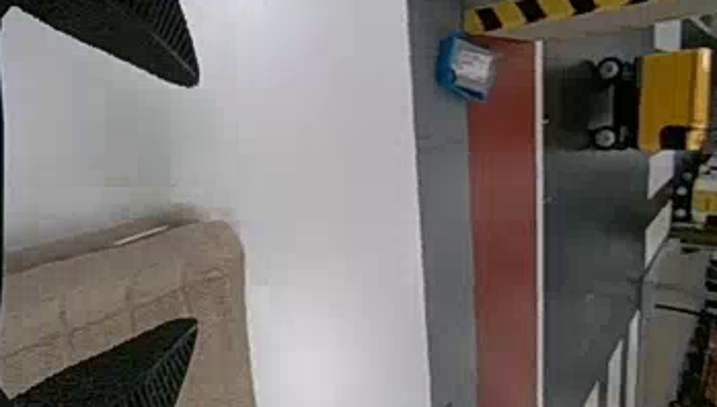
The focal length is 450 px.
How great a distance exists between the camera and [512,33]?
2.233 m

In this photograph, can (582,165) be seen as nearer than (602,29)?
No

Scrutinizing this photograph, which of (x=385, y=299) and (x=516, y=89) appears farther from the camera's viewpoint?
(x=516, y=89)

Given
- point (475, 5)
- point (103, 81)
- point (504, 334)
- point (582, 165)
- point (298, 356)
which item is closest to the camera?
point (103, 81)

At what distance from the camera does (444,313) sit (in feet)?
6.673

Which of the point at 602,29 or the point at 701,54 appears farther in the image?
the point at 701,54

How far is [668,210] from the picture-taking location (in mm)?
7147

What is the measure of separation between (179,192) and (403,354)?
0.279 meters

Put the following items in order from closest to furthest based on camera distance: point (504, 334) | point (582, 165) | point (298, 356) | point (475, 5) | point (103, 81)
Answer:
1. point (103, 81)
2. point (298, 356)
3. point (475, 5)
4. point (504, 334)
5. point (582, 165)

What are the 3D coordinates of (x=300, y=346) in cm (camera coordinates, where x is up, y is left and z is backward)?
(-11.2, 4.5, -35.2)

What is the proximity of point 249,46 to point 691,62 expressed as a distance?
3752 mm

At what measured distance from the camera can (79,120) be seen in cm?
24.0

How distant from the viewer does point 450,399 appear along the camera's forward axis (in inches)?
84.02

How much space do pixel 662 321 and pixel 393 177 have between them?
8.251 m

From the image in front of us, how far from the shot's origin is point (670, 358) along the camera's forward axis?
7.782 m

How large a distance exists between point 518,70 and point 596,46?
1.580 m

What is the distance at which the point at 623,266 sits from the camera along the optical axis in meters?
4.844

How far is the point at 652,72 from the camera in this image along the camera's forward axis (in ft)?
10.448

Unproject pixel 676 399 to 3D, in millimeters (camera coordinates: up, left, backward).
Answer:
(-3911, -6338, -8532)

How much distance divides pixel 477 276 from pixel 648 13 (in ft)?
4.628

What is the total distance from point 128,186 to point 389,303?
0.832 feet

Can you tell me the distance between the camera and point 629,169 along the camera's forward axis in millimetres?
4723

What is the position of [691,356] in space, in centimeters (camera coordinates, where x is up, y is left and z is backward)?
(-359.4, -780.3, -1003.5)
